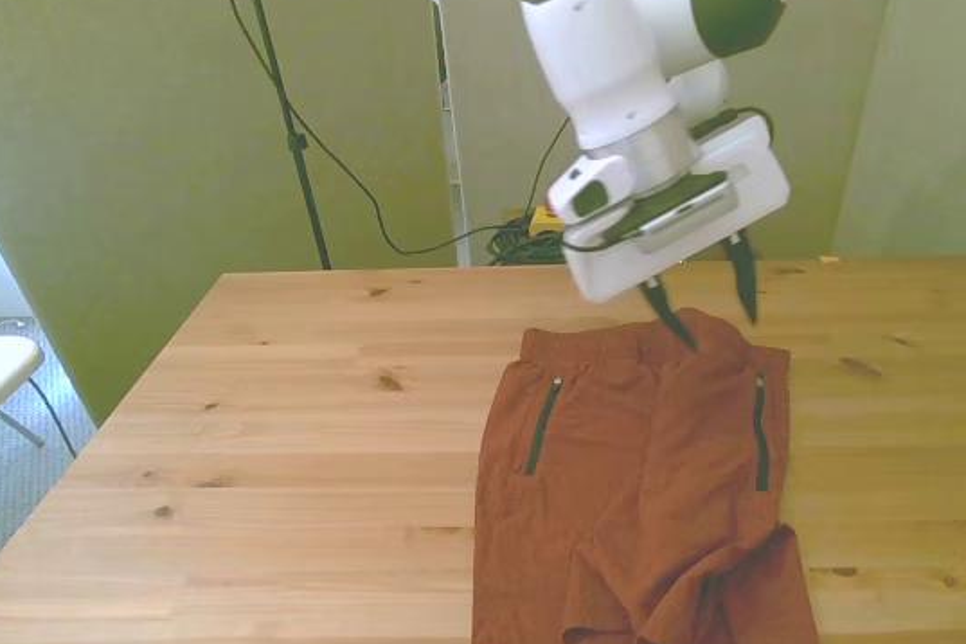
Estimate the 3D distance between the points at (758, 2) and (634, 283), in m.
0.240
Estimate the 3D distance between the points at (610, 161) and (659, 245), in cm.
9.1
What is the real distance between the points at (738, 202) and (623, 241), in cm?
10.4
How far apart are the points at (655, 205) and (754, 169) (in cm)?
9.1
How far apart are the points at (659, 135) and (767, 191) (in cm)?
12.1
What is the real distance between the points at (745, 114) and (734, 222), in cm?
9.0
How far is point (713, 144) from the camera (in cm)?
60.3
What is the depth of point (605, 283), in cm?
62.2
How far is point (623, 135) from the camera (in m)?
0.554
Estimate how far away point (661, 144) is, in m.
0.556
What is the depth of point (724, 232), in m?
0.619
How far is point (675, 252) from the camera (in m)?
0.620
